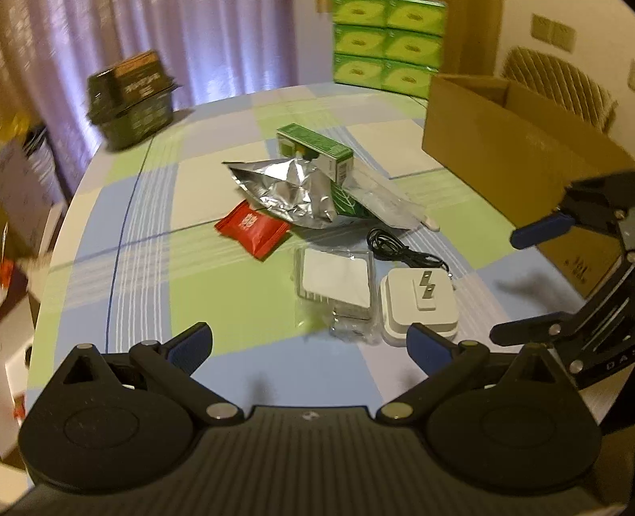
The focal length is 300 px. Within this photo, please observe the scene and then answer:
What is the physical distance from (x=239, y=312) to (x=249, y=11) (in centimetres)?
145.6

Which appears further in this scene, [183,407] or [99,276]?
[99,276]

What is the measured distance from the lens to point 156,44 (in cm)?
97.0

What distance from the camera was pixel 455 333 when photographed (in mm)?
219

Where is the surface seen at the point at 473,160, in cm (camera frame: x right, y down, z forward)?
(20.6, -12.8, 34.3)

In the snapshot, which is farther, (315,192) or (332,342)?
(315,192)

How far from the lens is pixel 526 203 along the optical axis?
0.28 meters

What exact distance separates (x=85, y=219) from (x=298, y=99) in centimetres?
48.9

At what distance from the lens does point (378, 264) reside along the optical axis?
282 millimetres

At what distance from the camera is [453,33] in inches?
25.80

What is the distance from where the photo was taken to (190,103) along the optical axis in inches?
50.65

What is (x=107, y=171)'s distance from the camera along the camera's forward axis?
426mm

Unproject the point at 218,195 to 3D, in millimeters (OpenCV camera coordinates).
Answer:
(-127, -80, 363)

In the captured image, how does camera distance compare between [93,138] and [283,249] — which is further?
[93,138]

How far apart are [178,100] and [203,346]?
1.52 metres

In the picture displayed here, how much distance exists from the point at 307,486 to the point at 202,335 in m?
0.10

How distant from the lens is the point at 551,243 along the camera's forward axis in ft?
0.87
